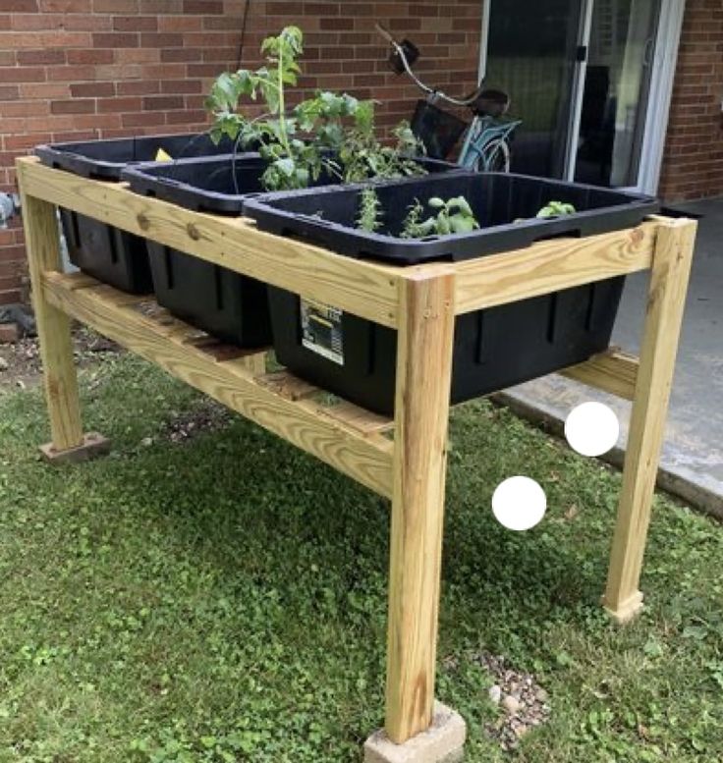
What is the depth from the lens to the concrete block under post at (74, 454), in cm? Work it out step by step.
Opposite edges: (42, 458), (109, 441)
Actual span parallel to the image plane ≈ 25.0 cm
Span in pixels = √((109 - 42)² + (458 - 441)²) = 69 px
Focal length ≈ 920 px
Depth = focal length · actual span / span in pixels = 920 · 25.0 / 69 = 333.3 cm
